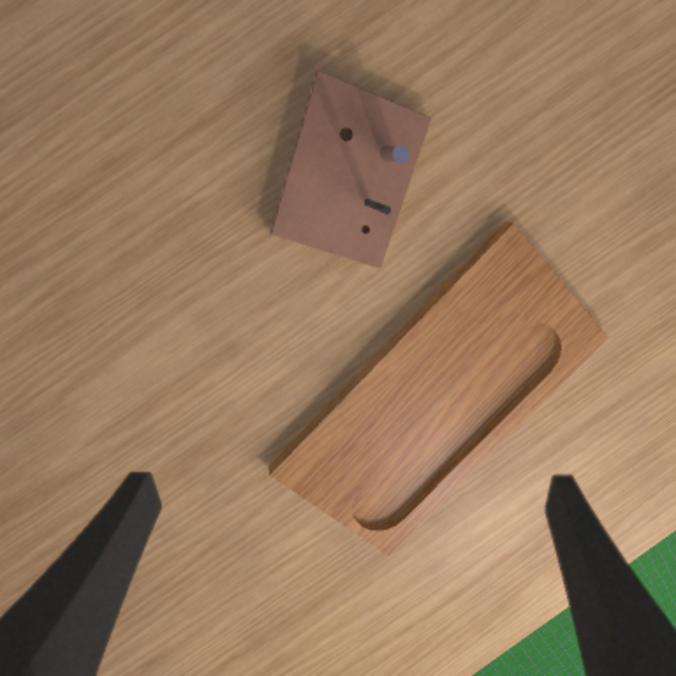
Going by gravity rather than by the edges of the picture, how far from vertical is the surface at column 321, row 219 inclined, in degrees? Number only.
90

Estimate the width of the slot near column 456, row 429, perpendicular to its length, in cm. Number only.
4

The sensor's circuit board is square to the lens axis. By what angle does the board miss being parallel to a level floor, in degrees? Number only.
21

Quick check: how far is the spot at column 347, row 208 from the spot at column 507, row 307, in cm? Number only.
12

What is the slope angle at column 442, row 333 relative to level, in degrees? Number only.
0

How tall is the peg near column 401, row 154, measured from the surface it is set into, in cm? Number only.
3

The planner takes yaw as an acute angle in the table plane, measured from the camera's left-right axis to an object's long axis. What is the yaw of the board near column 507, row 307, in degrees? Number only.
46

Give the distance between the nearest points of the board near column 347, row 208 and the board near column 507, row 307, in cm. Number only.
4

